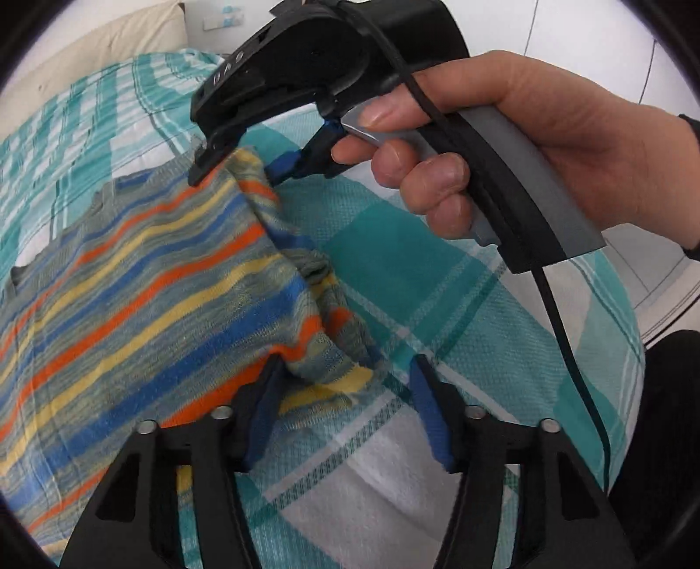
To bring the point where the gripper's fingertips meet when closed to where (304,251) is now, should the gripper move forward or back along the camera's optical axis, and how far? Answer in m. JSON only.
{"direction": "forward", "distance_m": 0.022}

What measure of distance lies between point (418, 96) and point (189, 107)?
0.431 m

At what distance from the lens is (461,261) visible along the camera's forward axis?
6.59 inches

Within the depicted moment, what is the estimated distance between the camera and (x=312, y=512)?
8.3 cm

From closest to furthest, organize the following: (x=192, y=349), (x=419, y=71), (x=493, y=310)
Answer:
(x=419, y=71), (x=192, y=349), (x=493, y=310)

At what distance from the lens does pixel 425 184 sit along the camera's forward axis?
3.47 inches

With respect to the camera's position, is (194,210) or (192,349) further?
(194,210)

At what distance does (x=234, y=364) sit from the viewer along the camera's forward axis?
11.5cm

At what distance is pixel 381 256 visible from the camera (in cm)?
16.5

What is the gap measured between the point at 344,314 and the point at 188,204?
0.150 m

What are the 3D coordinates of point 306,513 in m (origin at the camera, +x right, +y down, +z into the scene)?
(-0.017, 0.093, 0.083)

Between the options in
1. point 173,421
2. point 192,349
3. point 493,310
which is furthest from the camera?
point 493,310

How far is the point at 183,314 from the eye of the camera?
0.415 ft

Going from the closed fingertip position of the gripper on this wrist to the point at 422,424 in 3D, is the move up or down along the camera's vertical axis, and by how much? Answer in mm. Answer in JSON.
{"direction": "down", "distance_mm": 28}

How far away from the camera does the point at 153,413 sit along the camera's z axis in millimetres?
95

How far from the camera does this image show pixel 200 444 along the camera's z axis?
2.33 inches

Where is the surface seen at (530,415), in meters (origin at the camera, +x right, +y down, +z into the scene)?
(0.102, 0.070, 0.113)

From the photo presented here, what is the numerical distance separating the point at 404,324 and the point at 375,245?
5.8cm

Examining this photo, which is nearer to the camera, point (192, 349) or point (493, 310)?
point (192, 349)

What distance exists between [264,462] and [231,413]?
1.53 inches

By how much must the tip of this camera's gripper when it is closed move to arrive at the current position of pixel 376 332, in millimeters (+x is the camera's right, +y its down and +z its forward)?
(15, -13, 5)

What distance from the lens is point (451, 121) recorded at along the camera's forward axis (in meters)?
0.082

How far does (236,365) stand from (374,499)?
87 millimetres

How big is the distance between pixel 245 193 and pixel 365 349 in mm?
128

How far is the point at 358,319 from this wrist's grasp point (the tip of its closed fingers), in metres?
0.021

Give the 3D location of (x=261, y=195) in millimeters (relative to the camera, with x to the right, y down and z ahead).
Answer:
(-56, -62, 165)
